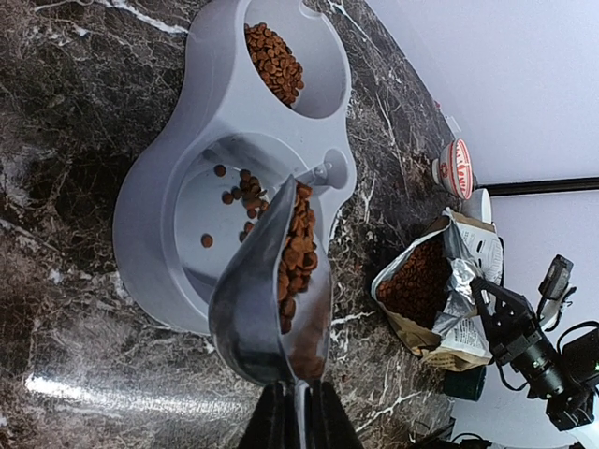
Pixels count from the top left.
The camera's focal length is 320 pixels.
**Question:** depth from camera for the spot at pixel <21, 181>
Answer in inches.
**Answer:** 5.5 inches

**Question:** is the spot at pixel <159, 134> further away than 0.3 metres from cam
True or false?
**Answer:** false

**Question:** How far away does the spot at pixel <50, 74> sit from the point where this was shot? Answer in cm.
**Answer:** 14.7 centimetres

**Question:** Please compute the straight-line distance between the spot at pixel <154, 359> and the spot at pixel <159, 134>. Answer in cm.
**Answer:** 15.6 centimetres

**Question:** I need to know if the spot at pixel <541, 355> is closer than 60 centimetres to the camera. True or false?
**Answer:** true

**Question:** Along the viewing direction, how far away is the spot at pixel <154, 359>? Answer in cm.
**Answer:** 19.6 centimetres

